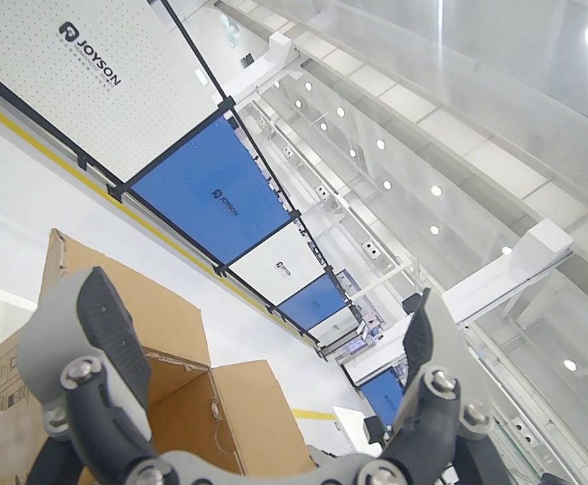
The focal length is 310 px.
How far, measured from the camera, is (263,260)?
12.145ft

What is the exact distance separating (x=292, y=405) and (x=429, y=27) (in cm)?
627.2

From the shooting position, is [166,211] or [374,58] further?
[374,58]

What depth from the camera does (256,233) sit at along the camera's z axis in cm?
335.2

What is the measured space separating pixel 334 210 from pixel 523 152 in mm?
4005

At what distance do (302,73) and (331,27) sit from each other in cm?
137.1

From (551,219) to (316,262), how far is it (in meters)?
3.514

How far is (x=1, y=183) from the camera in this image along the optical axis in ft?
4.541

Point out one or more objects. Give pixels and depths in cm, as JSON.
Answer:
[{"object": "box", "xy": [180, 388], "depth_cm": 50.8}]

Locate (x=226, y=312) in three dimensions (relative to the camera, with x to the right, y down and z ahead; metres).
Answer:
(-0.666, 0.697, 3.036)

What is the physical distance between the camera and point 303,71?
831.3 cm

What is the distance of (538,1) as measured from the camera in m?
4.119

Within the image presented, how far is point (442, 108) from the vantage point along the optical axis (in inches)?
247.81

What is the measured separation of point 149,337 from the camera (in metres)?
0.413

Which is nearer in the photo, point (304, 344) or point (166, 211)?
point (166, 211)

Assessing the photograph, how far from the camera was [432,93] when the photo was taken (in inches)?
248.59

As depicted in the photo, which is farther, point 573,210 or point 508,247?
point 508,247

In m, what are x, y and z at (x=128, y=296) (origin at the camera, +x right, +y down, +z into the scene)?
(-0.234, 0.075, 0.417)
